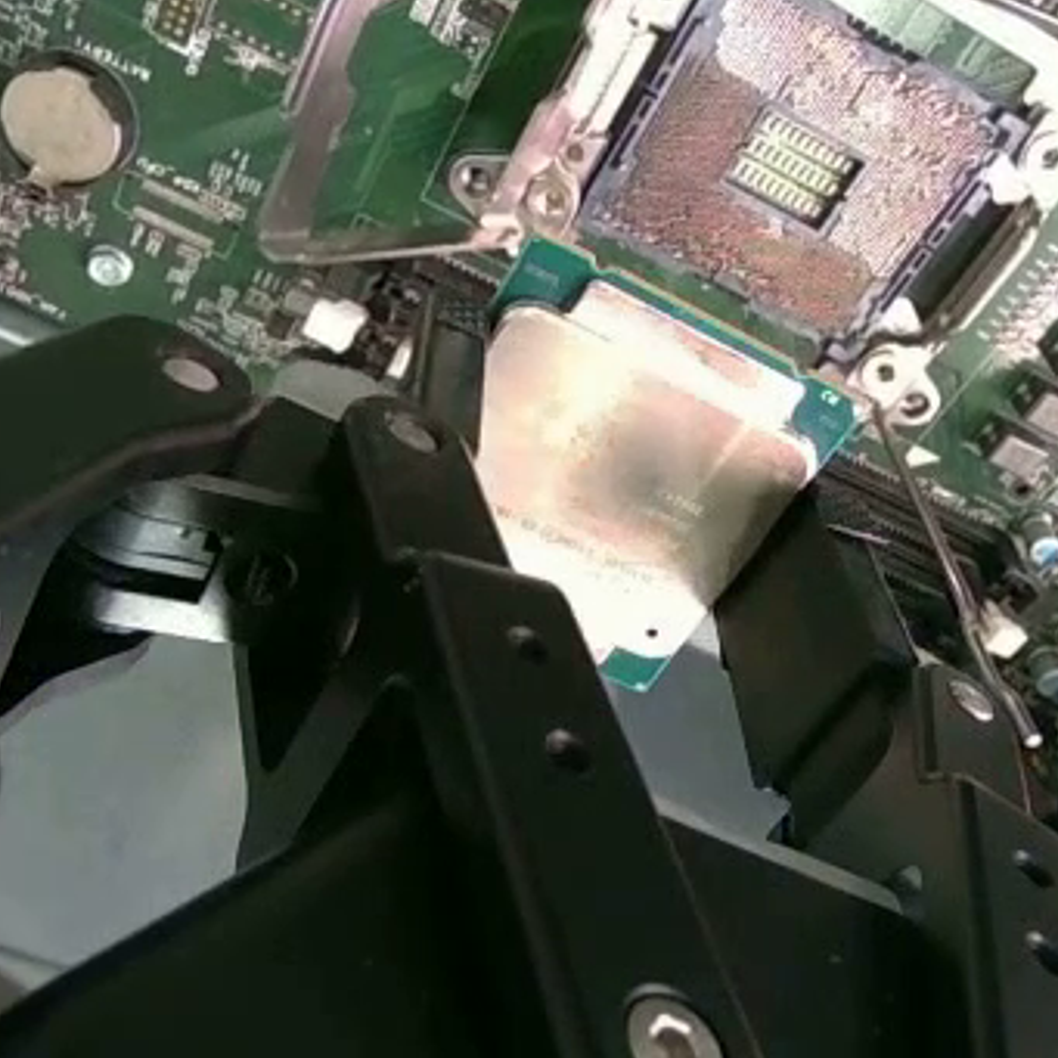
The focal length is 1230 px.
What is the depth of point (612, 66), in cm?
19.5
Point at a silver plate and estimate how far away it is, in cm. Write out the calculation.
Location: (640, 463)
Edges: (487, 357), (747, 559)
Size in the image = √((747 - 487)² + (559 - 357)²) = 329 px
Physical size ≈ 4.2 cm
Distance = focal length × physical size / size in the image = 1230 × 4.2 / 329 = 15.7 cm
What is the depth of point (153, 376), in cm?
10.4
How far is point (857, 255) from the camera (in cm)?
21.7
